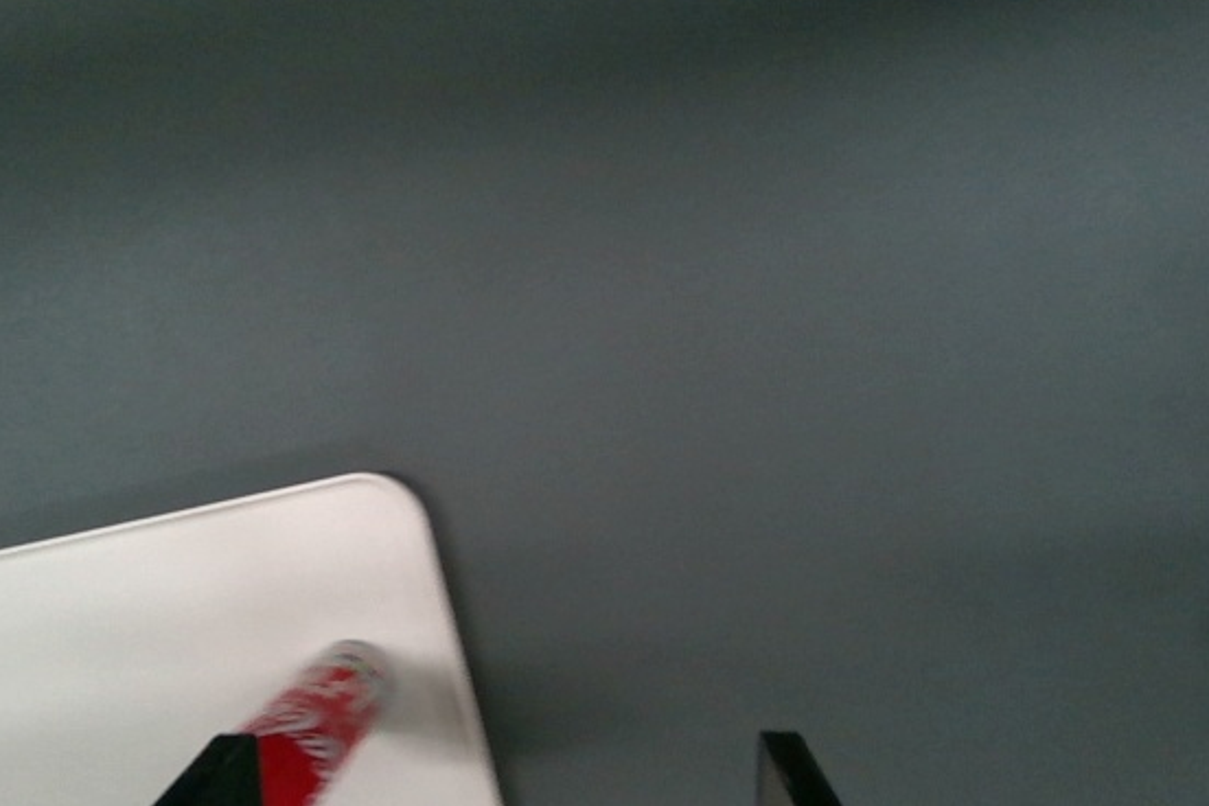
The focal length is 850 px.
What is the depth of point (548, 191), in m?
0.431
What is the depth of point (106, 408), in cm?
47.6
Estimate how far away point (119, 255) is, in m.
0.461
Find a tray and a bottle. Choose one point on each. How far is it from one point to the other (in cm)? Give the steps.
Tray: pixel (60, 631), depth ≈ 49.9 cm
Bottle: pixel (314, 734), depth ≈ 38.8 cm
Gap in the image plane ≈ 18.5 cm
Depth gap = 49.9 - 38.8 = 11.1 cm
Straight-line distance = sqrt(gap in the image plane^2 + depth gap^2) = sqrt(18.5^2 + 11.1^2) = 21.6 cm
